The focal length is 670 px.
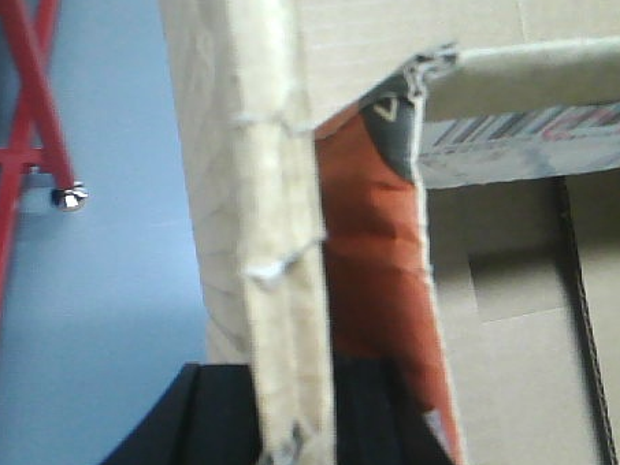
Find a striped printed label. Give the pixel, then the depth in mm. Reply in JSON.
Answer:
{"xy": [580, 133], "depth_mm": 226}

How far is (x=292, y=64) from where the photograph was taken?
9.5cm

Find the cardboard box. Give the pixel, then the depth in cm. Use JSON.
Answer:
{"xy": [267, 118], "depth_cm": 9.5}

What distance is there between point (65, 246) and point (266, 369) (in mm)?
1030

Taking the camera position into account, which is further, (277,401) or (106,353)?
(106,353)

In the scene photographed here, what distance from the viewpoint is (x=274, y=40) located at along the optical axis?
0.094 metres

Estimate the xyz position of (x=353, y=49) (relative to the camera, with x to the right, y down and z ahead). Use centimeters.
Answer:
(1.9, -7.8, 28.9)

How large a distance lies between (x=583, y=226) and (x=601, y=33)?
85mm

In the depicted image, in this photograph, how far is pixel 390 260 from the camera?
14.2 centimetres

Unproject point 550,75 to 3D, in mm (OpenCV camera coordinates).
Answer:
(61, -40, 176)

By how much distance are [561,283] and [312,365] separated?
0.809 feet

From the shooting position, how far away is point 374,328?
13.7 cm

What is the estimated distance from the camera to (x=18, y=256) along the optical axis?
3.834ft

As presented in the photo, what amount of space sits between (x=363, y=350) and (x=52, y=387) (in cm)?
98.9

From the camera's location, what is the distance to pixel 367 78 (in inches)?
11.05

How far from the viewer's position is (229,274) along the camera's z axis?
126 millimetres

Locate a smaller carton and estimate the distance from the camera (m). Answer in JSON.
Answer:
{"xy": [580, 64], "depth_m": 0.177}

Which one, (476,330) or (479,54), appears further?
(476,330)

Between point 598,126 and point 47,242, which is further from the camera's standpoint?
point 47,242

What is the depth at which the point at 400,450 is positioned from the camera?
0.294 feet
